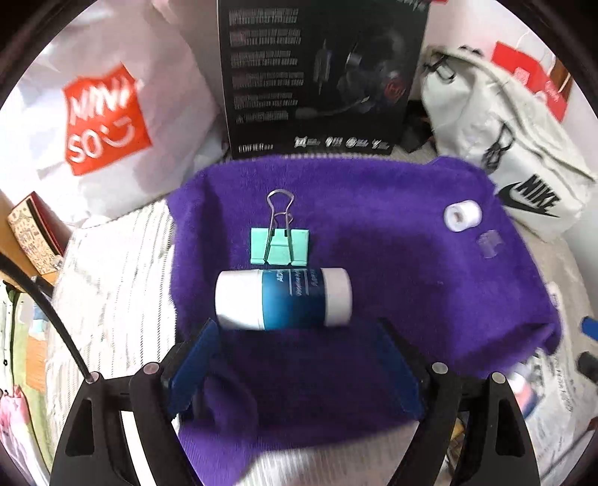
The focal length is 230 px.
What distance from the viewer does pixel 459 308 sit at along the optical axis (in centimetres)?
15.2

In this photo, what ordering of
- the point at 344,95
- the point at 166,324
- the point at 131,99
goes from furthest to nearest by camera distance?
the point at 344,95 > the point at 166,324 > the point at 131,99

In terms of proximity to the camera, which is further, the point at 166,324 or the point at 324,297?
the point at 166,324

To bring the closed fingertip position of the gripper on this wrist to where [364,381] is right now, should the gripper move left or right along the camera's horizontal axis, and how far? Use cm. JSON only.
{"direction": "right", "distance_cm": 4.4}

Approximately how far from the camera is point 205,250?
0.492 feet

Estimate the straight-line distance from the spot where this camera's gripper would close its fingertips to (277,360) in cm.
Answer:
3.0

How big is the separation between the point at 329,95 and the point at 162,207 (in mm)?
210

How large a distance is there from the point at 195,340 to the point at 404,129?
374mm

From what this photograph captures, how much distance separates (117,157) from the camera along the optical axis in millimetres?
130

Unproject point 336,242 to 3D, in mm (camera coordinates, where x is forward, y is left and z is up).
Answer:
(182, -33, 13)

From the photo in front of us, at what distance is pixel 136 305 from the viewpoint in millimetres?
151

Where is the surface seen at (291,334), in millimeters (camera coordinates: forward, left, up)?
(143, 2, -48)

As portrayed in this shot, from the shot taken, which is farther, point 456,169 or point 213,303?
point 456,169

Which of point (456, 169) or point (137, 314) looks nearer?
point (137, 314)

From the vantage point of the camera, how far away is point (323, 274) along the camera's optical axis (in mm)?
128

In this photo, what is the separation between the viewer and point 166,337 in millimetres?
141

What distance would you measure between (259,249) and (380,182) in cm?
13.4

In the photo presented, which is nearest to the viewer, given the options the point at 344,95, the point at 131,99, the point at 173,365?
the point at 173,365

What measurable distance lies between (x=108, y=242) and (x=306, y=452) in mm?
257

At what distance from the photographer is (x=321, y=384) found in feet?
0.41

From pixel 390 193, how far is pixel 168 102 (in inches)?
8.58

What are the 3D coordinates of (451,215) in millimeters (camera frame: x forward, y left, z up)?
(194, -161, 46)

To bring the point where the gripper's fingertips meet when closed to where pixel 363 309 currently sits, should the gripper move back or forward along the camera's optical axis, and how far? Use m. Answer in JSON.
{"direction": "forward", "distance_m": 0.022}

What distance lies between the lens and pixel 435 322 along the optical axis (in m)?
0.15

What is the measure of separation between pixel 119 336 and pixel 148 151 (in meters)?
0.15

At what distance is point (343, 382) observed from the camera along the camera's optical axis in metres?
0.13

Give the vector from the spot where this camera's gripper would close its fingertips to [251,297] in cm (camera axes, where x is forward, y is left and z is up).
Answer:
(-1.1, 2.3, 1.5)
